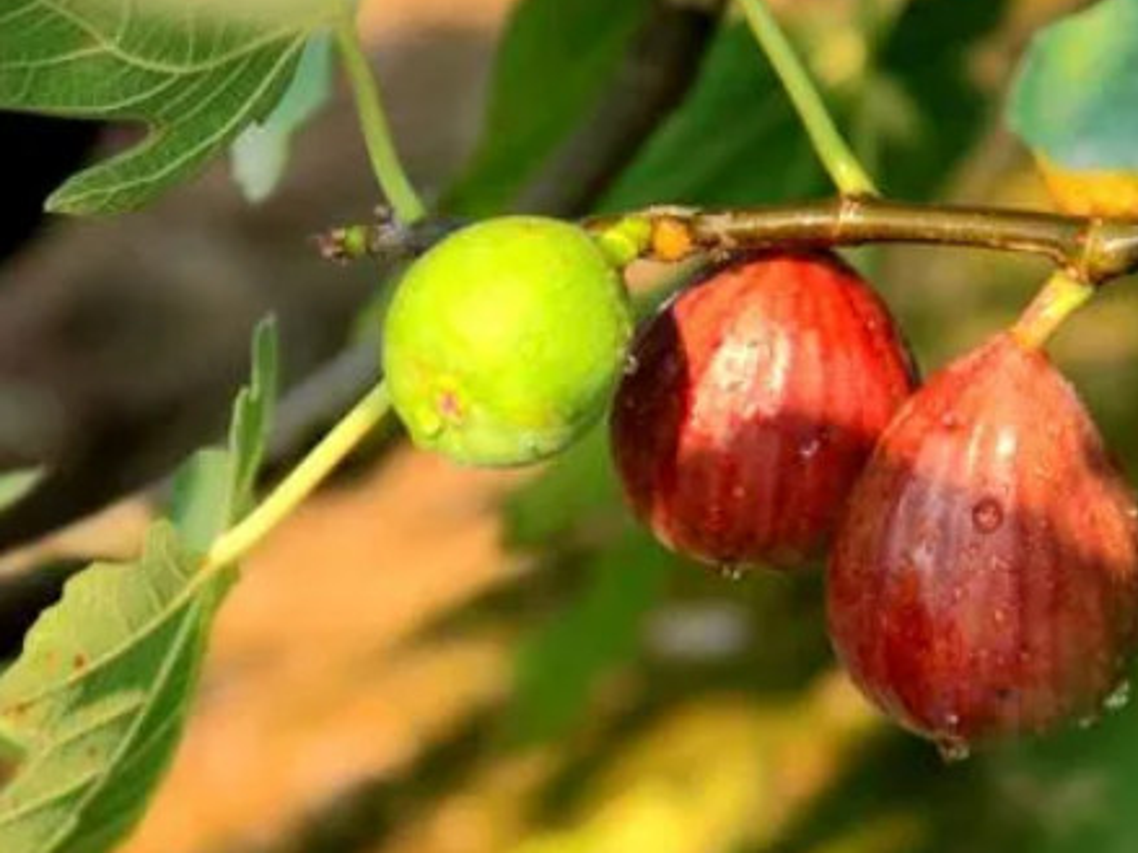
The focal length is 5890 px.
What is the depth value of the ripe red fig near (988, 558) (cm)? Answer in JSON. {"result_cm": 75.7}
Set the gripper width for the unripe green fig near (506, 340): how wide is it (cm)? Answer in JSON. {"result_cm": 3.1}
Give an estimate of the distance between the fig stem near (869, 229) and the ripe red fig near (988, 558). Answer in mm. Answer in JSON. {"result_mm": 53}
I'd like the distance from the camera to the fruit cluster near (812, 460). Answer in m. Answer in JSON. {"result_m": 0.786}
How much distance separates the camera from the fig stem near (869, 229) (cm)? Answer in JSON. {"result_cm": 78.6}
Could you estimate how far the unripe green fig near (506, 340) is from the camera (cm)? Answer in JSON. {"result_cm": 75.2}
